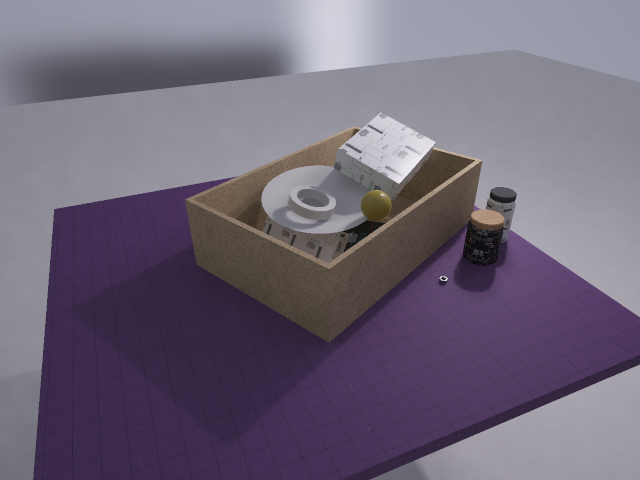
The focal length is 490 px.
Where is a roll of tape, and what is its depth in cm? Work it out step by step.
Position in the image: (312, 194)
Endpoints: (289, 195), (333, 209)
Size in pixels = √((333 − 289)² + (209 − 195)²) = 46 px
Physical size ≈ 10.2 cm
Distance from the camera = focal length × physical size / size in pixels = 490 × 10.2 / 46 = 108.7 cm
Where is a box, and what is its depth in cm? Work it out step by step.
Position in the image: (384, 155)
Endpoints: (353, 137), (415, 173)
Size in pixels = √((415 − 353)² + (173 − 137)²) = 72 px
Physical size ≈ 17.3 cm
Distance from the camera = focal length × physical size / size in pixels = 490 × 17.3 / 72 = 117.7 cm
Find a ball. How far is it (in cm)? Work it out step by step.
Position in the image: (376, 205)
Endpoints: (361, 205), (391, 205)
Size in pixels = 391 − 361 = 30 px
Physical size ≈ 6.3 cm
Distance from the camera = focal length × physical size / size in pixels = 490 × 6.3 / 30 = 102.9 cm
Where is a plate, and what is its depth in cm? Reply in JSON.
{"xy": [323, 180], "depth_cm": 120.3}
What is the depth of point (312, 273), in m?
0.858
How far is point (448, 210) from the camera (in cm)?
114.8
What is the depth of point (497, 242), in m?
1.085
